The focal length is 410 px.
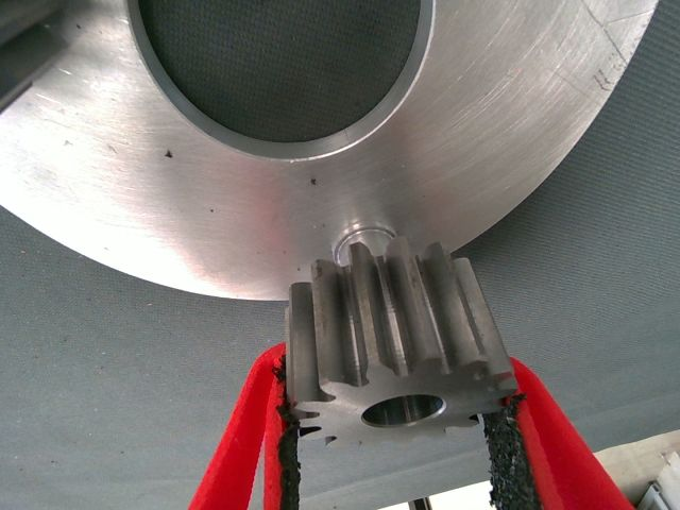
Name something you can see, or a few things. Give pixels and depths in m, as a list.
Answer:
- gear [390,334]: 0.067 m

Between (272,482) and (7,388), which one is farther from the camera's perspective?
(7,388)

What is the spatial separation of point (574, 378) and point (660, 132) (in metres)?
0.121

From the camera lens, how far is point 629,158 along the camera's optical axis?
10.8cm

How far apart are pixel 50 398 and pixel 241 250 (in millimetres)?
100

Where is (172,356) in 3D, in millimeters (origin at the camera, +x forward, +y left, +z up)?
(133, 57, -32)

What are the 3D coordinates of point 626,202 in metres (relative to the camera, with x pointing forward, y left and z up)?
(0.118, -0.081, 0.016)

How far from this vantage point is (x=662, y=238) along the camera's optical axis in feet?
0.431

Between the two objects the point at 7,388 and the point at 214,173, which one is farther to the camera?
the point at 7,388

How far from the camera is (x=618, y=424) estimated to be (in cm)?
23.1

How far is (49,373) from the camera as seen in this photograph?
13.0 cm

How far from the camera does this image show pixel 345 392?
6.7 centimetres

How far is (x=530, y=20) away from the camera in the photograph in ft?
0.240

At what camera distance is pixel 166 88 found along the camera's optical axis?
7.4cm

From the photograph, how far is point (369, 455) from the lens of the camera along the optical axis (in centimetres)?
20.7

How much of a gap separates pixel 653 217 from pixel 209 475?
0.138 m

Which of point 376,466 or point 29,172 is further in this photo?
point 376,466

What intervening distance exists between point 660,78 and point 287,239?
0.307ft
